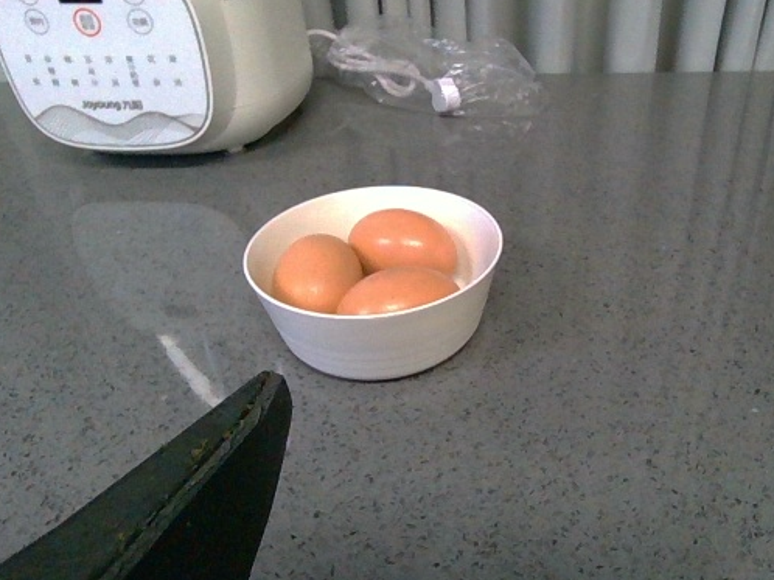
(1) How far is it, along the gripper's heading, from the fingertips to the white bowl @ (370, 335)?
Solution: 12.1 cm
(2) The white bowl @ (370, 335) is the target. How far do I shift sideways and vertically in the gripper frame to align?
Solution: left 5.2 cm, down 8.3 cm
